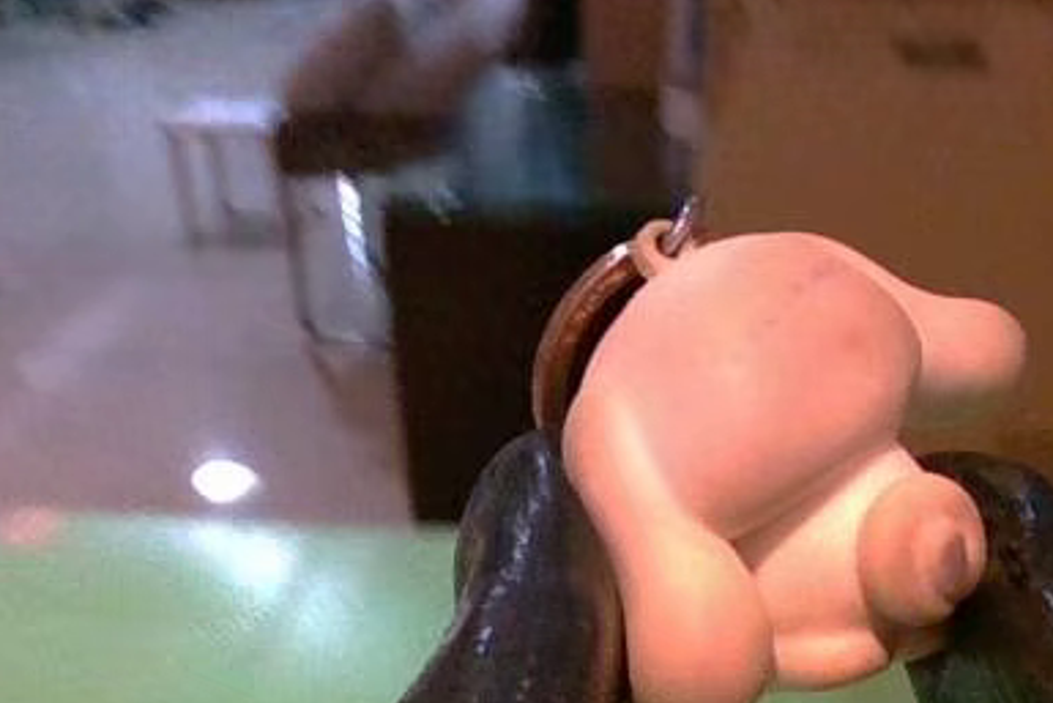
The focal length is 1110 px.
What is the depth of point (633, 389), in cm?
8.3
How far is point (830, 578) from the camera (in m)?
0.083
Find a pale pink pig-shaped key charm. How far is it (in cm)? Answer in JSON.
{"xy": [786, 548], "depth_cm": 8.3}
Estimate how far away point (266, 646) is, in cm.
41.4
